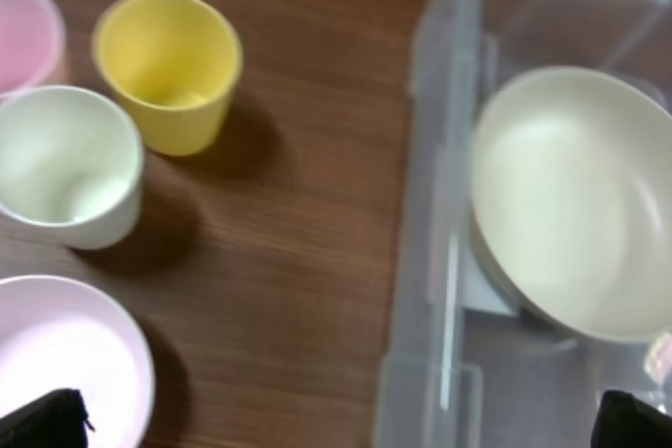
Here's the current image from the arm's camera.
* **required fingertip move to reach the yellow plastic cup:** 11 cm to the left, 3 cm up, 28 cm forward
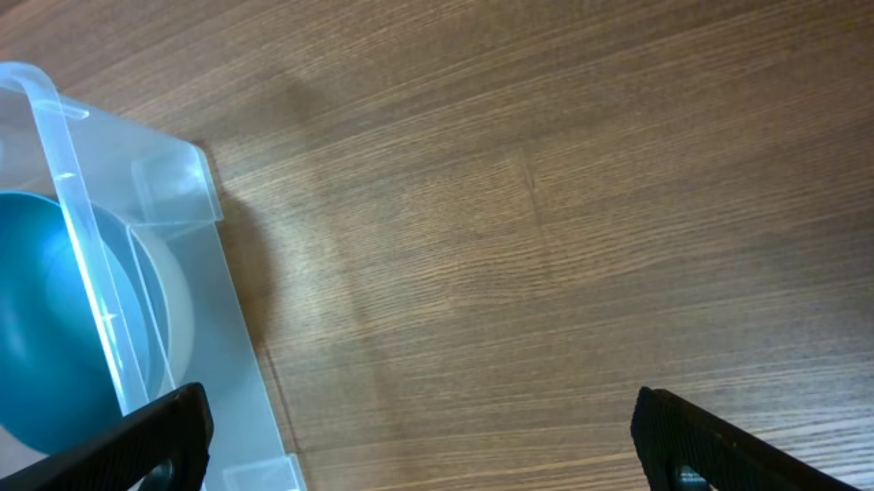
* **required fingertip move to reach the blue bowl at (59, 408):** 31 cm to the left, 20 cm down, 20 cm forward
